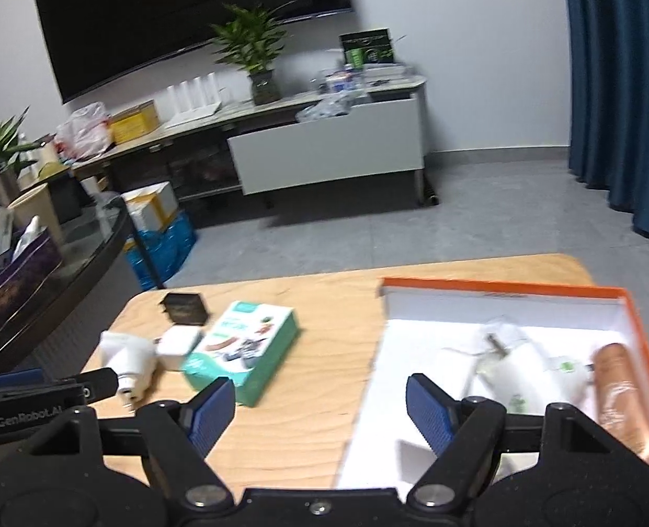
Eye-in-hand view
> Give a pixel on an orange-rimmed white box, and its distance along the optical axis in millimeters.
x=501, y=289, 314 millimeters
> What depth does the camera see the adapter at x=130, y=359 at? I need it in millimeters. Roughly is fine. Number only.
332
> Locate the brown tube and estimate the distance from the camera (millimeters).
x=619, y=393, 215 millimeters
